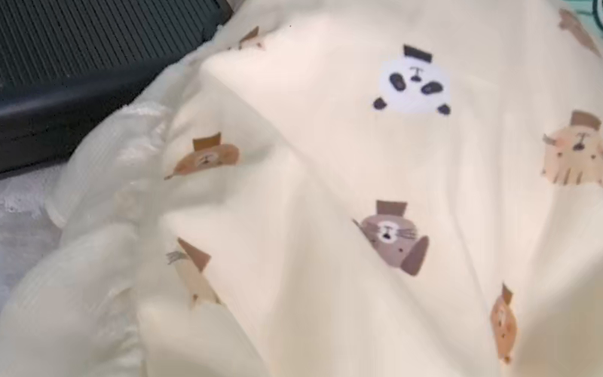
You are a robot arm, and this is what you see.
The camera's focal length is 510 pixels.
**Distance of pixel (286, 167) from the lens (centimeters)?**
approx. 20 cm

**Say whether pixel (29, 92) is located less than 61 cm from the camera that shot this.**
yes

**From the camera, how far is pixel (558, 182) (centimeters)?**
approx. 27 cm

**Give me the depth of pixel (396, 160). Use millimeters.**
approx. 237 mm

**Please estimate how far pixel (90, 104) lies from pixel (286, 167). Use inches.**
approx. 6 in

